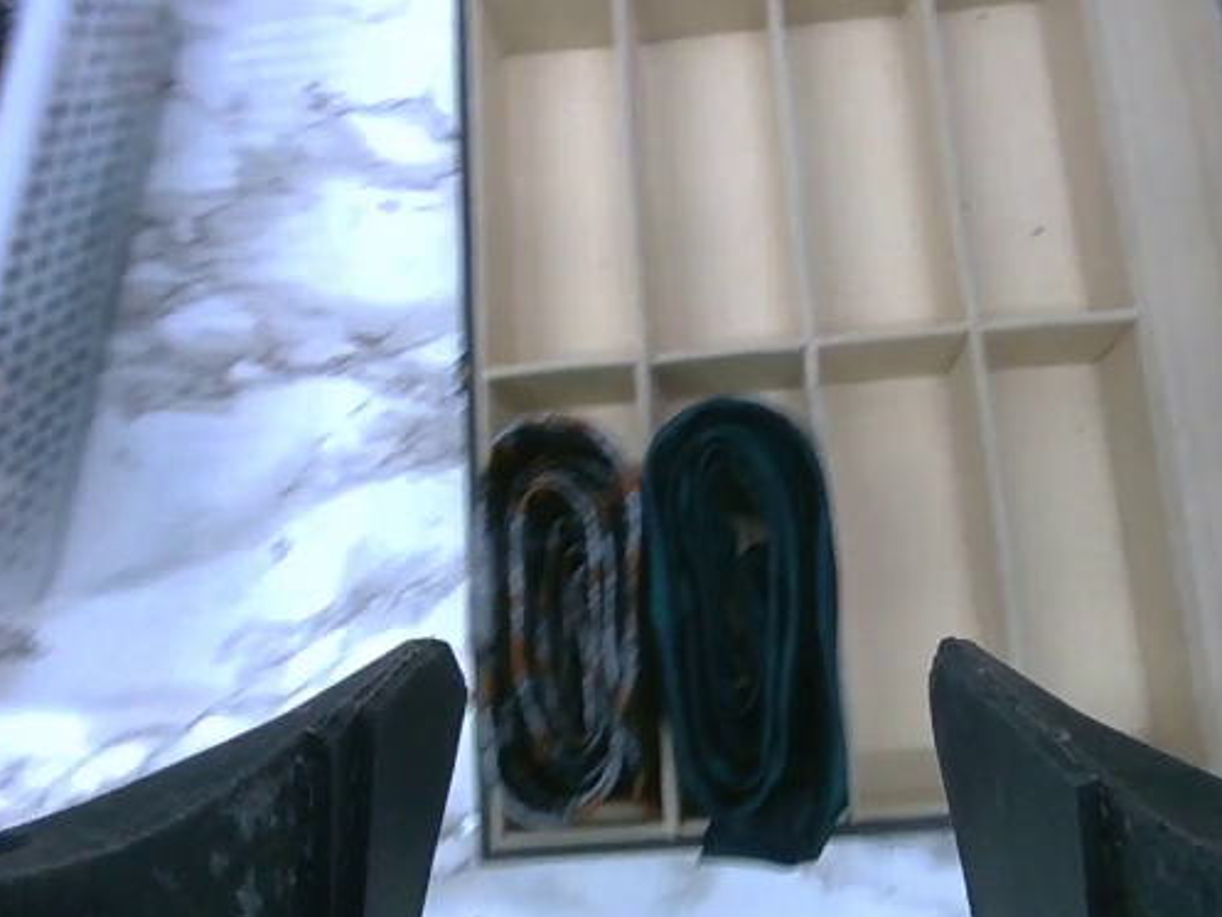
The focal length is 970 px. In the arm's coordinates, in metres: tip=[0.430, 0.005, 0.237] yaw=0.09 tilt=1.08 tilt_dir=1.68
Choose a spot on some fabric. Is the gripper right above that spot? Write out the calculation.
Fabric: at (746, 618)
Going straight down, the gripper lands at: (733, 704)
Error right in the image ≈ 0.005 m
Error up in the image ≈ 0.029 m
Image right, in the arm's axes = (cos(yaw), sin(yaw)) = (cos(0.09), sin(0.09)) = (0.996, 0.090)
Image up, in the arm's axes = (-sin(yaw), cos(yaw)) = (-0.090, 0.996)
Move = error right * image right + error up * image up = 0.005 * (0.996, 0.090) + 0.029 * (-0.090, 0.996) = (0.002, 0.029) m
Target = tip + move = (0.430, 0.005) + (0.002, 0.029) = (0.432, 0.034) m
Distance to move = sqrt(0.002^2 + 0.029^2) = 0.029 m
Lined up (within 0.02 m)? 0.029 >= 0.02, so no
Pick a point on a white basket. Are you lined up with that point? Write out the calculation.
White basket: at (35, 274)
Going straight down, the gripper lands at: (733, 704)
Error right in the image ≈ -0.244 m
Error up in the image ≈ 0.152 m
Image right, in the arm's axes = (cos(yaw), sin(yaw)) = (cos(0.09), sin(0.09)) = (0.996, 0.090)
Image up, in the arm's axes = (-sin(yaw), cos(yaw)) = (-0.090, 0.996)
Move = error right * image right + error up * image up = -0.244 * (0.996, 0.090) + 0.152 * (-0.090, 0.996) = (-0.257, 0.129) m
Target = tip + move = (0.430, 0.005) + (-0.257, 0.129) = (0.173, 0.134) m
Distance to move = sqrt((-0.257)^2 + 0.129^2) = 0.288 m
Lined up (within 0.02 m)? 0.288 >= 0.02, so no
